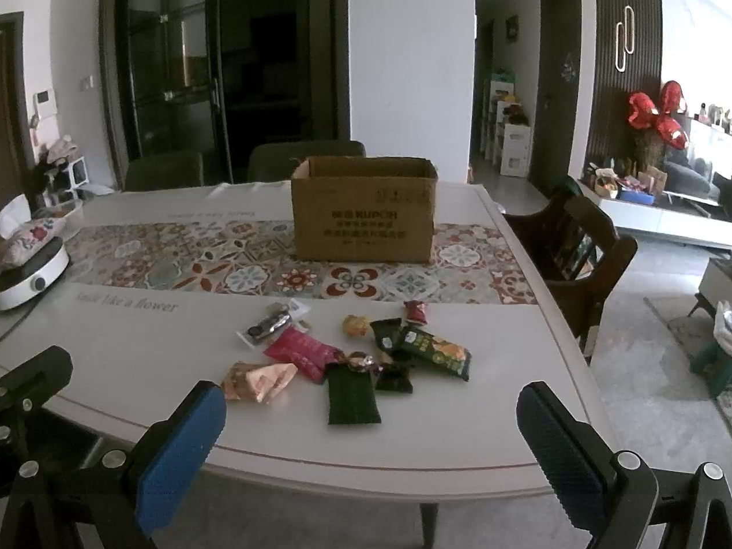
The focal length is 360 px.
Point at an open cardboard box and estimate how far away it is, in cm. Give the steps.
Pixel: (364, 209)
Endpoints: (292, 207), (435, 211)
Span in the image = √((435 - 292)² + (211 - 207)²) = 143 px
True span ≈ 22.9 cm
Depth = focal length · true span / span in the image = 360 · 22.9 / 143 = 57.7 cm
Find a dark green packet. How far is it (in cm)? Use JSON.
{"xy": [352, 394], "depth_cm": 36.4}
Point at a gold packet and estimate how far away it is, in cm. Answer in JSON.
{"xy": [258, 380], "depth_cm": 34.9}
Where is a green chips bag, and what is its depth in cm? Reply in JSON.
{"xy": [439, 349], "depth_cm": 40.4}
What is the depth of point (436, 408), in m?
0.357
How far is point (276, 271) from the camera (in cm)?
59.7
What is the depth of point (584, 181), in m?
2.288
